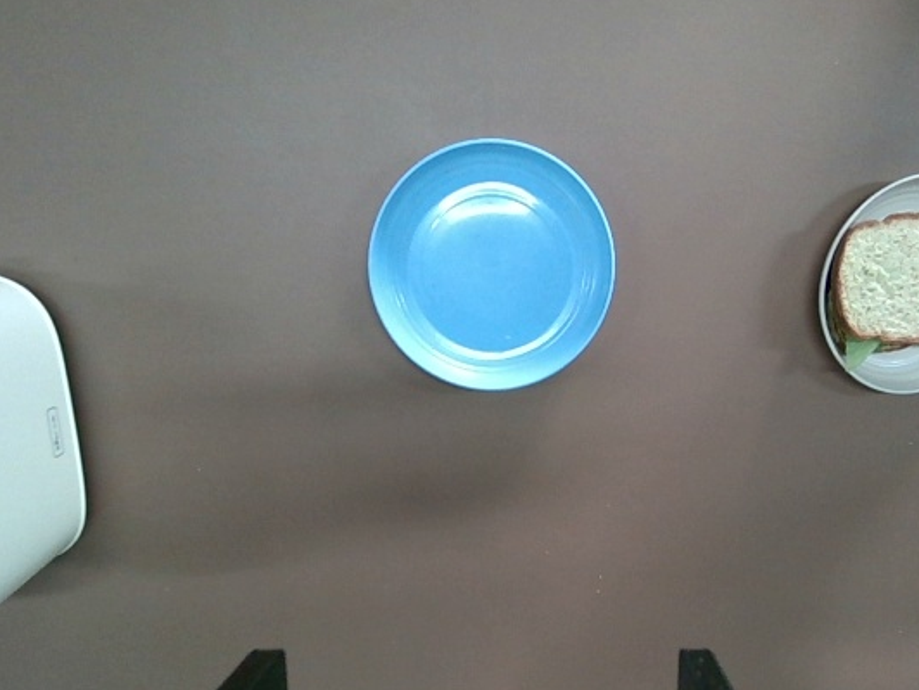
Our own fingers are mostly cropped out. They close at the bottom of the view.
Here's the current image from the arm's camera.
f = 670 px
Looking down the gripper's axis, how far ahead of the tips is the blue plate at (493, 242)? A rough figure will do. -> 16 inches.
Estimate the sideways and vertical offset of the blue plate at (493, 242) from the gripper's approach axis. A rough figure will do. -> 1 inch to the left, then 7 inches up.
